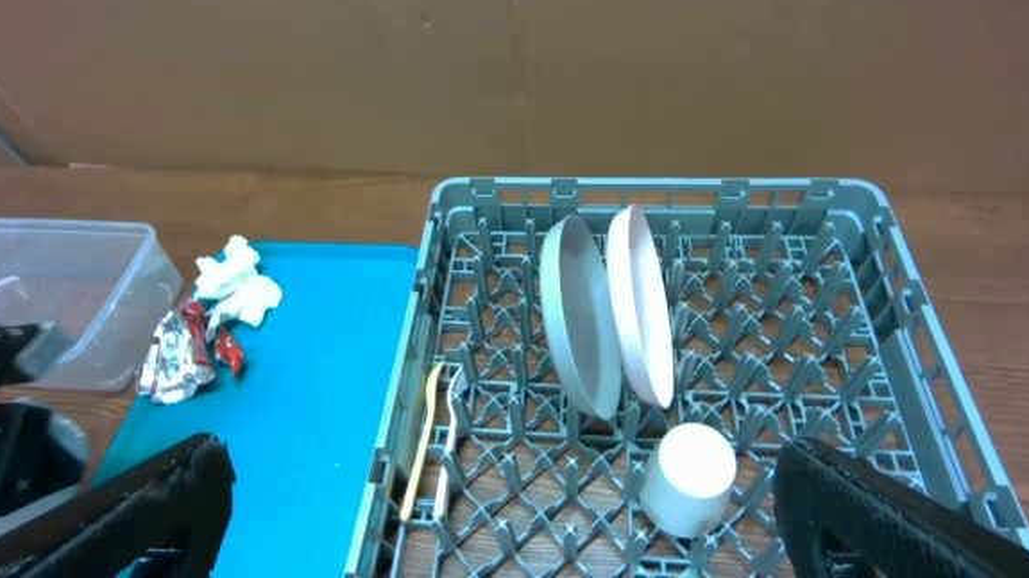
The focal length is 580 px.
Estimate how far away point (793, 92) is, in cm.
64.9
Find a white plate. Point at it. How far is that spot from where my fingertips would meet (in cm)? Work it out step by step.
Where the fingertips would meet: pixel (499, 466), depth ~ 9.5 cm
White plate: pixel (591, 337), depth ~ 54.4 cm
Ahead = object depth - fingertip depth = 54.4 - 9.5 = 44.9 cm
Right of the fingertips ~ 8.5 cm
Down from the fingertips ~ 4.4 cm
Total distance = sqrt(ahead**2 + right**2 + down**2) = sqrt(44.9**2 + 8.5**2 + 4.4**2) = 45.9 cm
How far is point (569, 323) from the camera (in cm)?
50.4
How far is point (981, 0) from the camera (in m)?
0.55
